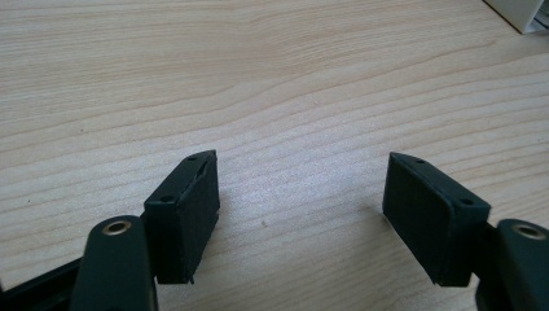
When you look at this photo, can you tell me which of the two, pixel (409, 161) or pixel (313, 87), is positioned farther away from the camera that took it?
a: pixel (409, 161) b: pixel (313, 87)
b

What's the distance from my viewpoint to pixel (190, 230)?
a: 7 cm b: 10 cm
a

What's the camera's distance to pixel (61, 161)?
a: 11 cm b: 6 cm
a

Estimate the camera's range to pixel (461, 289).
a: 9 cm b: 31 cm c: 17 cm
a

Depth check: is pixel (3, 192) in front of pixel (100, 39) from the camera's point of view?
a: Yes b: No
a

